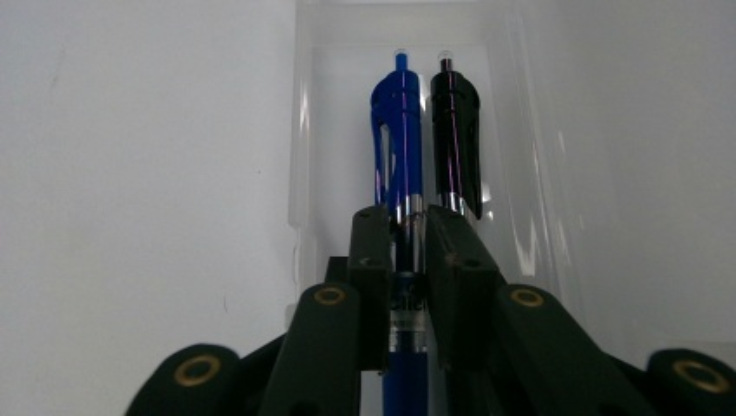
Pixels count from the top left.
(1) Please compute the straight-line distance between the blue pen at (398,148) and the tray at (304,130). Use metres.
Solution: 0.05
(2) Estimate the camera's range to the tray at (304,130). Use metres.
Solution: 0.13
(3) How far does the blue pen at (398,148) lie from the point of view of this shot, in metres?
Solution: 0.10
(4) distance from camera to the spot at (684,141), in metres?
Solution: 0.13
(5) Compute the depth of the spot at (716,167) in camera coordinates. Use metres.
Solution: 0.13
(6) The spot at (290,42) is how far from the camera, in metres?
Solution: 0.14
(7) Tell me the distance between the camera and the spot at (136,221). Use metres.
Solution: 0.12
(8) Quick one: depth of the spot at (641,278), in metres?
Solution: 0.12
